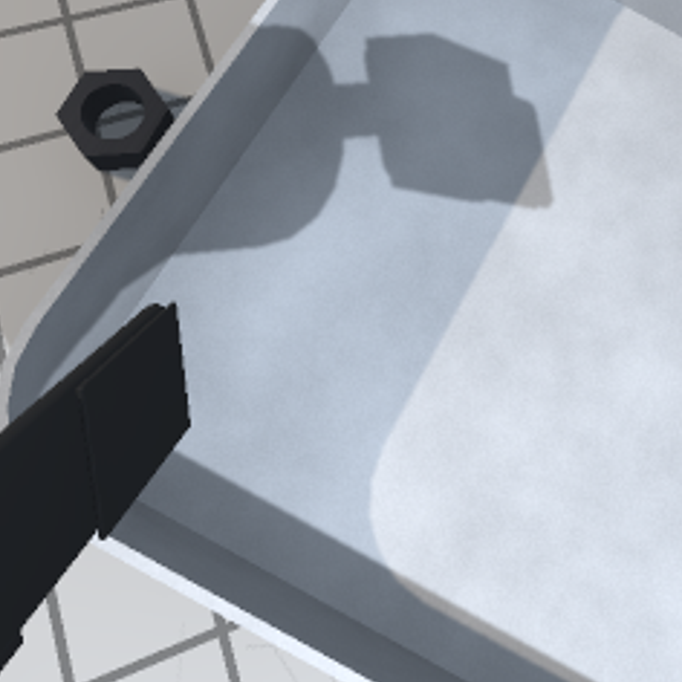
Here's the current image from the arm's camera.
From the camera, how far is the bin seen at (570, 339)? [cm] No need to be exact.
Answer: 24cm
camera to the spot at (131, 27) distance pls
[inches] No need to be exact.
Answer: 10in
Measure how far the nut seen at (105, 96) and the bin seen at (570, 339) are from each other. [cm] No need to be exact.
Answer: 15cm
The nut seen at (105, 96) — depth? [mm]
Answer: 249mm
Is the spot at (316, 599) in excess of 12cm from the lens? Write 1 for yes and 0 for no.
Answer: 1
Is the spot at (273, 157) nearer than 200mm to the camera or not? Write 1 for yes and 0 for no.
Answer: 0
